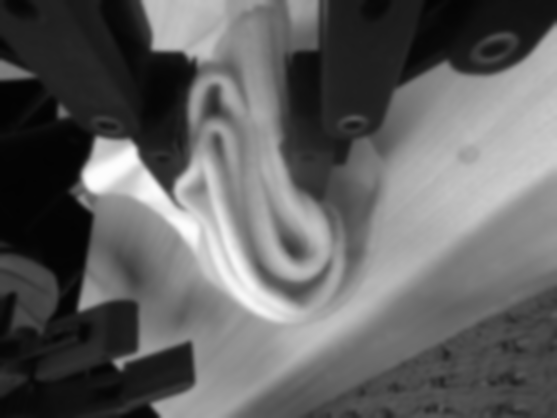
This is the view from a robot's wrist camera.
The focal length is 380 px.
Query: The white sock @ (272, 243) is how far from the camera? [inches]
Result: 3.4
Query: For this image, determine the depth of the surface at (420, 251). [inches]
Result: 5.5
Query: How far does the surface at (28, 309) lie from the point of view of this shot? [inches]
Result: 8.6
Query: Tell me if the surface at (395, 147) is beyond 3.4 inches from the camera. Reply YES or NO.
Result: YES.
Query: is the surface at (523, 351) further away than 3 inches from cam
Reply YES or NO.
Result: YES.
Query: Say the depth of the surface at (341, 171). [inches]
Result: 3.9
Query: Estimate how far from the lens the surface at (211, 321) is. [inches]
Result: 9.7
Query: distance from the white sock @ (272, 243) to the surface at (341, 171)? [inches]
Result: 1.2
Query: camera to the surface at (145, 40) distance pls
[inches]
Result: 2.9
